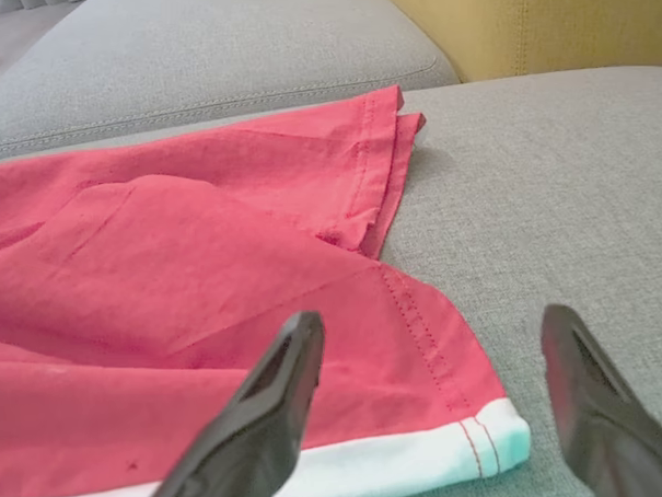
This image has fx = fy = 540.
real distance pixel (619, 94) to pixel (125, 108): 46.0 centimeters
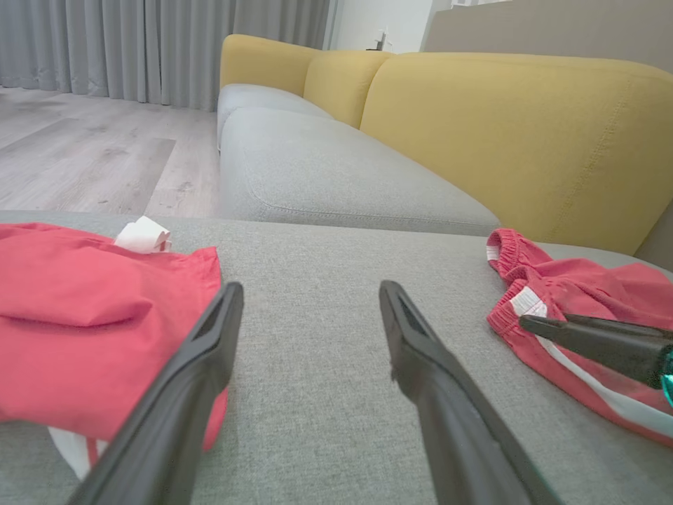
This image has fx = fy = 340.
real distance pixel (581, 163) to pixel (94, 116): 276.0 centimeters
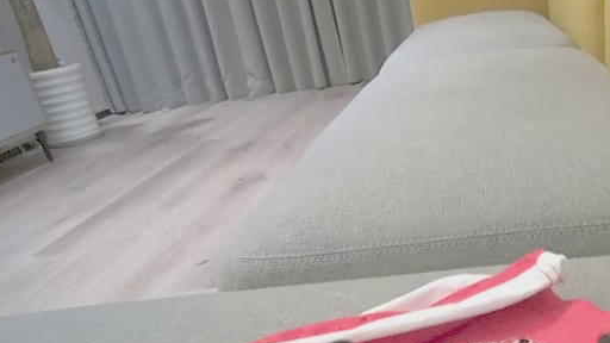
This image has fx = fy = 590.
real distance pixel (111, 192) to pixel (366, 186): 190.8 centimeters
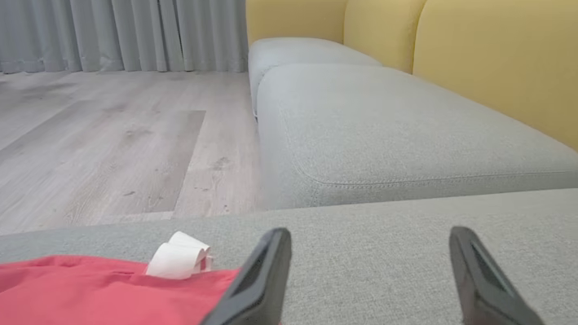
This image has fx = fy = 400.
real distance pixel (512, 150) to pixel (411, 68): 107.9 centimeters
